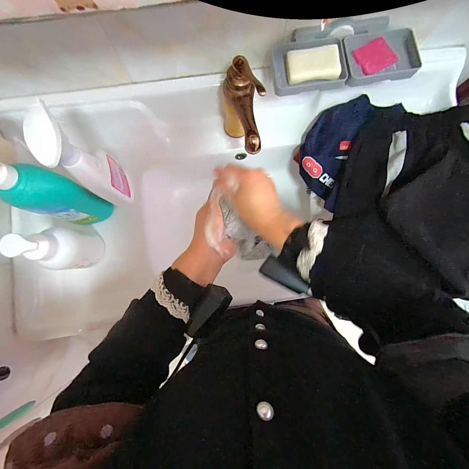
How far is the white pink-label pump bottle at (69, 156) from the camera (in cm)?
41.9
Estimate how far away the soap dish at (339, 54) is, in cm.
43.0
